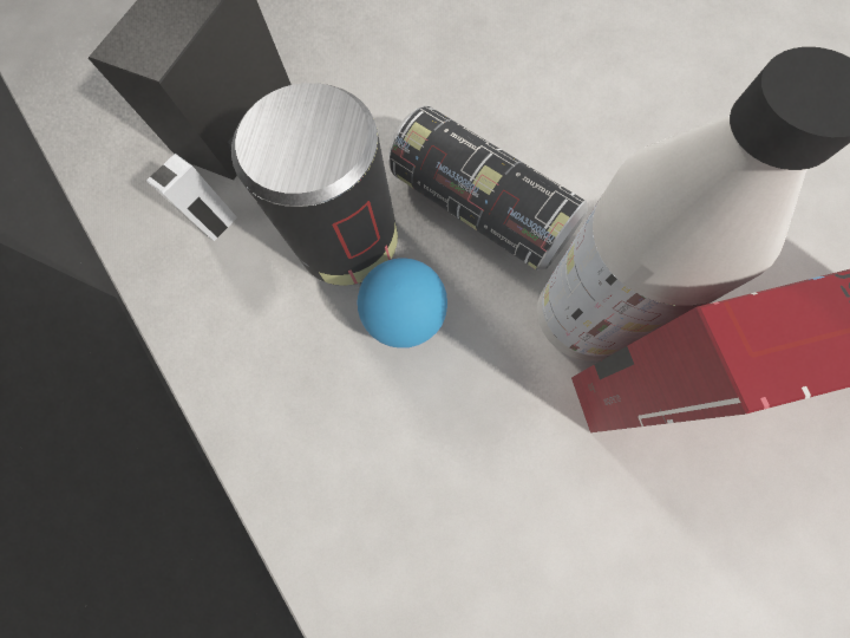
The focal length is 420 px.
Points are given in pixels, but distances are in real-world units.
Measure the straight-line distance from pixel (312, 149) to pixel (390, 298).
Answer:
9 cm
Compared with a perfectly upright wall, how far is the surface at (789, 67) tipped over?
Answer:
90°
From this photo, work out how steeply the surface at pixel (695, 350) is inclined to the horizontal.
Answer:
90°
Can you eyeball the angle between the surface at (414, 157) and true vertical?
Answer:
42°
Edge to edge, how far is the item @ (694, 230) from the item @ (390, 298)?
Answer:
6 cm
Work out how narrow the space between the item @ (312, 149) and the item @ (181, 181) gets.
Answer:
5 cm
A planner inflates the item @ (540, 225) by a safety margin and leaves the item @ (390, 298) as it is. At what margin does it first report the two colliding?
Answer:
5 cm
